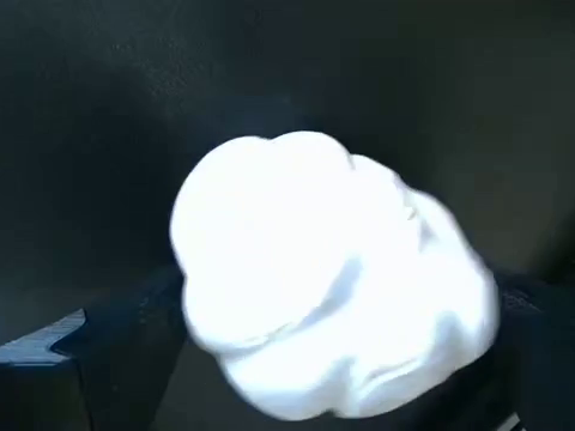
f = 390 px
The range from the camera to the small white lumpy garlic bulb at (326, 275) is 83 mm.
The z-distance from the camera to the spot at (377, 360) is 84 mm.
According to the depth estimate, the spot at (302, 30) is 87 mm from the camera.
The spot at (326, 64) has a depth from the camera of 91 mm.
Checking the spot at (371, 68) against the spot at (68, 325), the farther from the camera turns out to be the spot at (371, 68).
